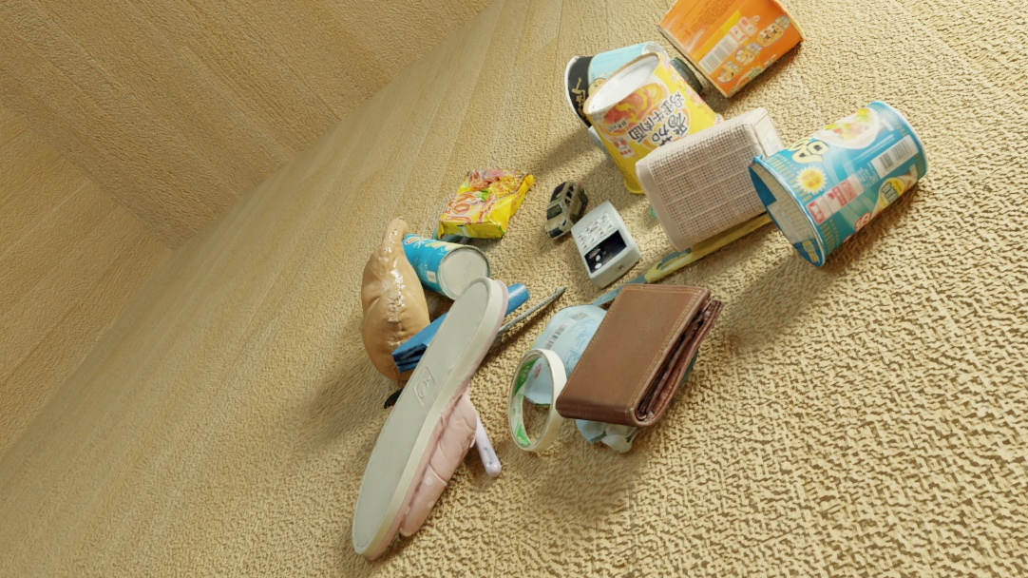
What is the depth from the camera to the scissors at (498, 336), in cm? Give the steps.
Opposite edges: (383, 405), (565, 289)
True span parallel to the image plane ≈ 22.9 cm
Apparent span = √((565 − 383)² + (405 − 289)²) = 216 px
Focal length ≈ 870 px
Distance from the camera = focal length × true span / apparent span = 870 × 22.9 / 216 = 92.2 cm
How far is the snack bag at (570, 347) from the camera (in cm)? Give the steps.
Opposite edges: (577, 305), (618, 453)
True span parallel to the image plane ≈ 12.9 cm
Apparent span = √((618 − 577)² + (453 − 305)²) = 154 px
Distance from the camera = focal length × true span / apparent span = 870 × 12.9 / 154 = 72.9 cm
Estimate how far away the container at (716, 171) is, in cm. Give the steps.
Opposite edges: (653, 207), (783, 145)
True span parallel to the image plane ≈ 12.9 cm
Apparent span = √((783 − 653)² + (207 − 145)²) = 144 px
Distance from the camera = focal length × true span / apparent span = 870 × 12.9 / 144 = 77.9 cm
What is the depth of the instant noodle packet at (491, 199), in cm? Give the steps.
Opposite edges: (438, 236), (532, 176)
True span parallel to the image plane ≈ 15.5 cm
Apparent span = √((532 − 438)² + (236 − 176)²) = 112 px
Distance from the camera = focal length × true span / apparent span = 870 × 15.5 / 112 = 120.4 cm
